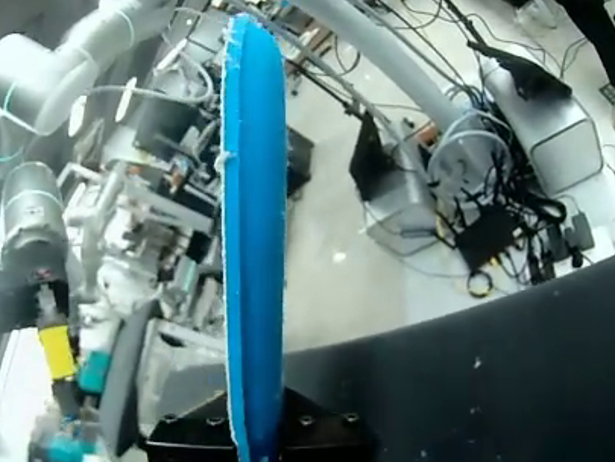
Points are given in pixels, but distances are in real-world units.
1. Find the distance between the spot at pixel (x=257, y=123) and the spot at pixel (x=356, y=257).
approx 1431 millimeters
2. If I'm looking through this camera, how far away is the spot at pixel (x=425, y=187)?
Depth: 919 millimeters.
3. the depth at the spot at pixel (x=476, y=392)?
Approximately 155 millimeters.
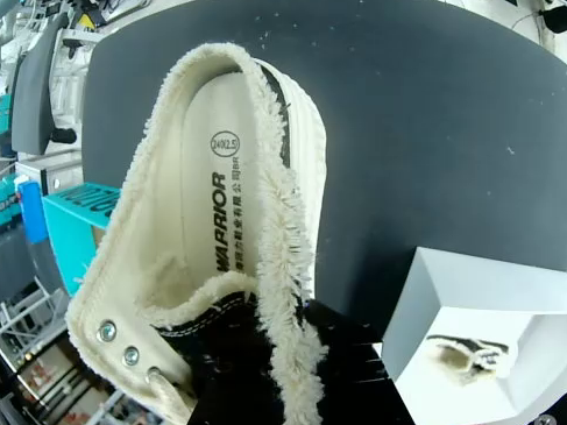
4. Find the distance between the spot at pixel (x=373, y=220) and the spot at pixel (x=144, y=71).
approx 499 millimeters
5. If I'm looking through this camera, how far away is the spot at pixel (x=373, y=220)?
Depth: 327 millimeters.
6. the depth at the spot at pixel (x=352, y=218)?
Approximately 335 millimeters.
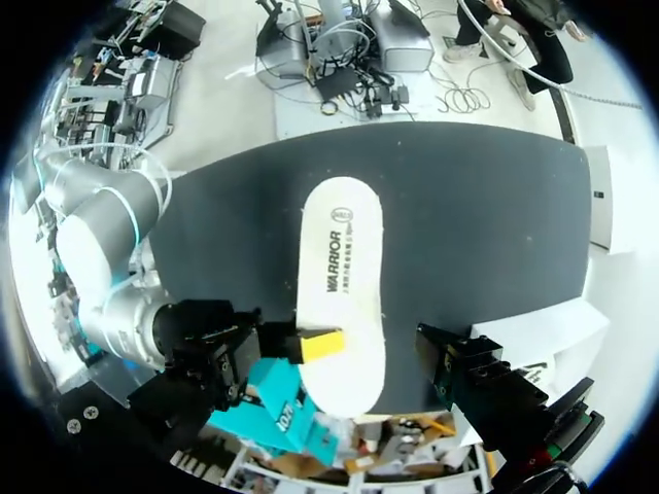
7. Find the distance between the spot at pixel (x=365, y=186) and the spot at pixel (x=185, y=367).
approx 166 millimeters
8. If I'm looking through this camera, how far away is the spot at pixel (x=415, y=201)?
Depth: 324 millimeters.
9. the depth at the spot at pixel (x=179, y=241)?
Approximately 439 millimeters.
